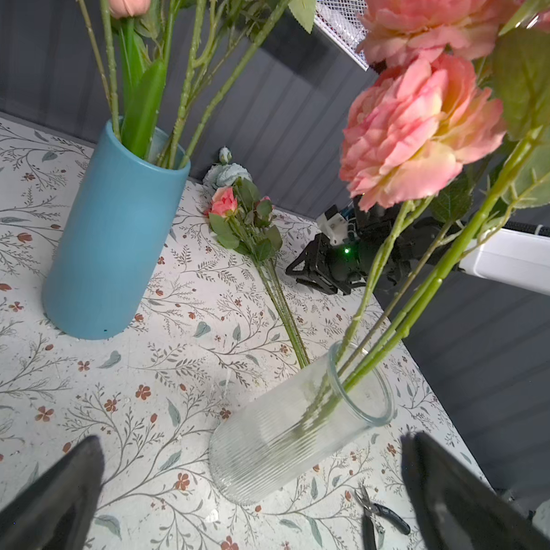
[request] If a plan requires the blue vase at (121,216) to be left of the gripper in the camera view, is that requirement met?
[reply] Yes.
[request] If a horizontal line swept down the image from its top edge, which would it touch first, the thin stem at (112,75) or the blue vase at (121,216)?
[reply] The thin stem.
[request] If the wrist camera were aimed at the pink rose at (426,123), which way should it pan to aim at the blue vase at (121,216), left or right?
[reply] Left.
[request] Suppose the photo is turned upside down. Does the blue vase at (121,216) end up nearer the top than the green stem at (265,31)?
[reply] Yes.
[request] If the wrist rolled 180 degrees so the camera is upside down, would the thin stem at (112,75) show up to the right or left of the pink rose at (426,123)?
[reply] Right.
